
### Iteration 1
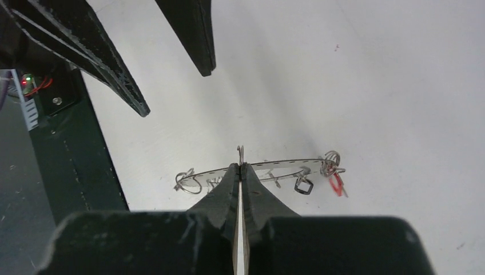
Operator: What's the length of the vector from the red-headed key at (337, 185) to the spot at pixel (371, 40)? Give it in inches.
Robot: around 8.9 inches

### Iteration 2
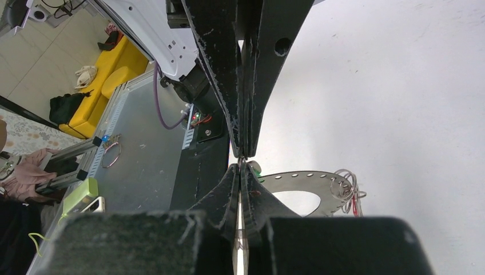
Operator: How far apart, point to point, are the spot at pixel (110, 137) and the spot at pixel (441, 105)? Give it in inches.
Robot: around 33.5 inches
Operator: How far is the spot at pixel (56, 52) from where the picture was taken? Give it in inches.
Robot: around 100.0 inches
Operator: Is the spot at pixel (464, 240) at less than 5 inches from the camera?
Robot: no
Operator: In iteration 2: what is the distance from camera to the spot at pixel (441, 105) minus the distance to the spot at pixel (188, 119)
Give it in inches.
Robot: around -11.2 inches
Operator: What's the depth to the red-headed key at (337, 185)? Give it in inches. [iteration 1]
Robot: around 13.9 inches

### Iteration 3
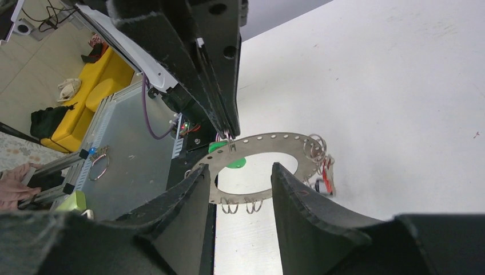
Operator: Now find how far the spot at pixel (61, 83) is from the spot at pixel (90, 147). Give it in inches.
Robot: around 96.1 inches
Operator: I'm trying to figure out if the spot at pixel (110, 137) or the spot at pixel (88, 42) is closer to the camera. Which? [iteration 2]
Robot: the spot at pixel (110, 137)
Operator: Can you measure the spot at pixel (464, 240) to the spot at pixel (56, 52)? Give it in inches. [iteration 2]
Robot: around 130.4 inches
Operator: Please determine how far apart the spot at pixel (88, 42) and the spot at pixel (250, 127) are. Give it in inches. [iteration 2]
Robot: around 138.1 inches
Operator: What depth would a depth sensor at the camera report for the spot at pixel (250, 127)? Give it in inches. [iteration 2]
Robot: around 5.7 inches
